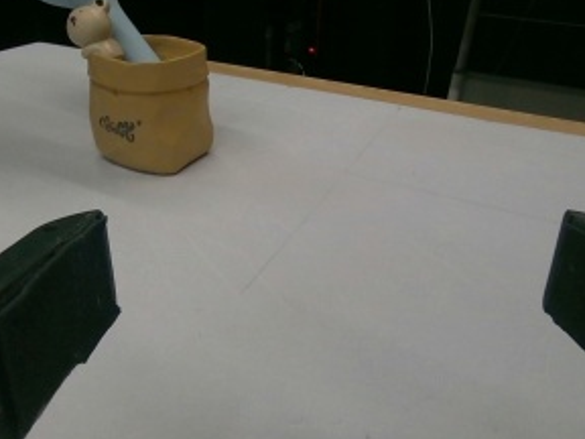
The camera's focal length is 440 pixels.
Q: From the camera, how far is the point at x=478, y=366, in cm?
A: 17.6 cm
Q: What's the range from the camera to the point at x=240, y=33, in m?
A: 1.515 m
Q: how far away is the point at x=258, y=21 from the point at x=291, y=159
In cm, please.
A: 139.8 cm
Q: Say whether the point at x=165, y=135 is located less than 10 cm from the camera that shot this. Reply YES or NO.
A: NO
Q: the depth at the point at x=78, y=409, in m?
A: 0.159 m
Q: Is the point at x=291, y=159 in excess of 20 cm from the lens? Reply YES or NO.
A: YES
